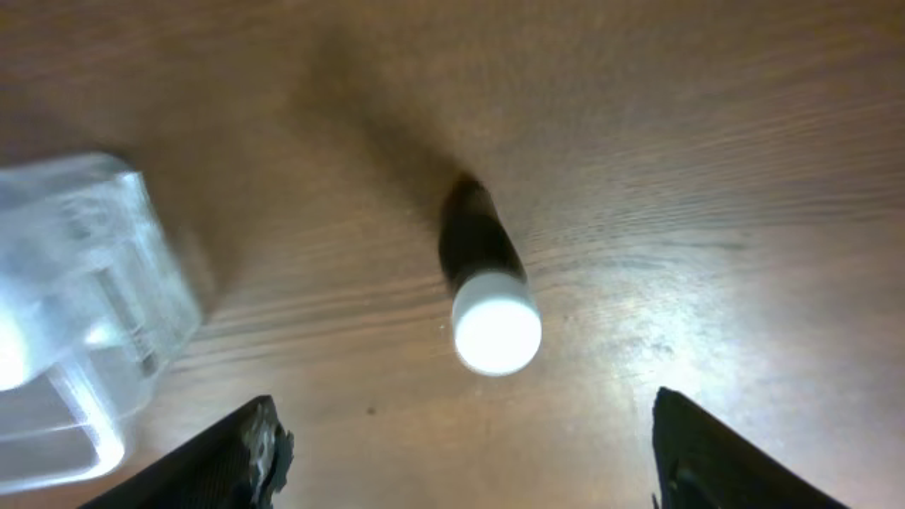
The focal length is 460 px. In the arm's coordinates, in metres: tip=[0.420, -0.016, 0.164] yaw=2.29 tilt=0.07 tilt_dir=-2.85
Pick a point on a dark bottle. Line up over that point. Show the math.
Dark bottle: at (495, 310)
Where the gripper would land: (441, 207)
Gap right in the picture ~ 0.017 m
Gap up in the picture ~ -0.004 m
Picture right, in the arm's axes = (cos(yaw), sin(yaw)) = (cos(2.29), sin(2.29)) = (-0.659, 0.752)
Picture up, in the arm's axes = (-sin(yaw), cos(yaw)) = (-0.752, -0.659)
Move = gap right * picture right + gap up * picture up = 0.017 * (-0.659, 0.752) + (-0.004) * (-0.752, -0.659) = (-0.008, 0.015) m
Goal = tip + move = (0.420, -0.016) + (-0.008, 0.015) = (0.412, -0.001) m
Distance to move = sqrt((-0.008)**2 + 0.015**2) = 0.017 m
Already lined up (within 0.02 m)? 0.017 < 0.02, so yes
